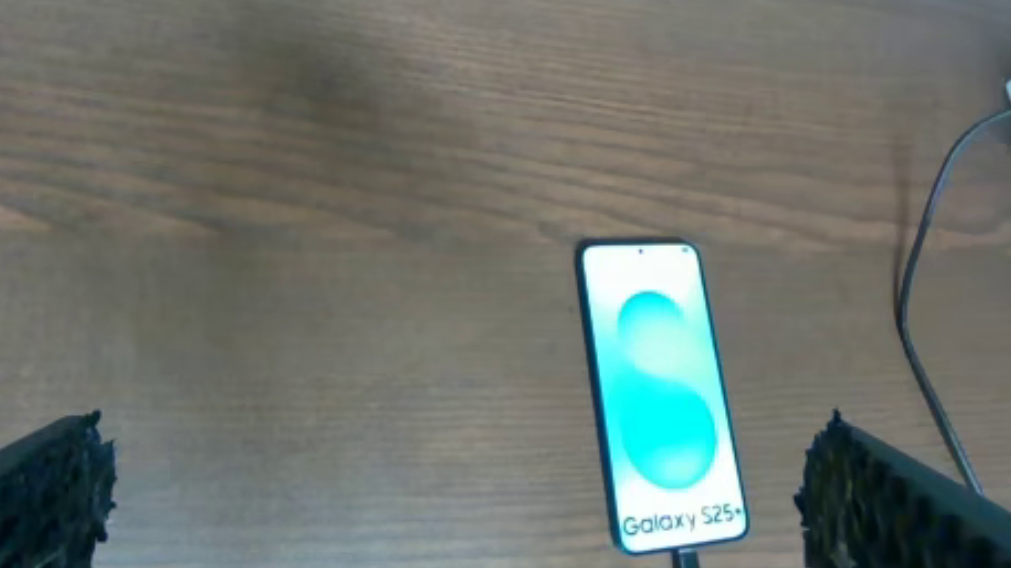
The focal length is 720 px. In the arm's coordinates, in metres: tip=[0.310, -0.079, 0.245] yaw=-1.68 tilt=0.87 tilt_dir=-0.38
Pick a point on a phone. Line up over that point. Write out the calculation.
Phone: pixel (675, 500)
Spot straight below the gripper: (289, 479)
Offset right in the image ≈ 0.189 m
Offset up in the image ≈ -0.008 m
Image right, in the arm's axes = (cos(yaw), sin(yaw)) = (cos(-1.68), sin(-1.68)) = (-0.109, -0.994)
Image up, in the arm's axes = (-sin(yaw), cos(yaw)) = (0.994, -0.109)
Move = offset right * image right + offset up * image up = 0.189 * (-0.109, -0.994) + (-0.008) * (0.994, -0.109) = (-0.029, -0.187) m
Goal = tip + move = (0.310, -0.079) + (-0.029, -0.187) = (0.281, -0.266) m
Length of the move = sqrt((-0.029)^2 + (-0.187)^2) = 0.189 m
Lined up before moving (within 0.02 m)? 0.189 >= 0.02, so no
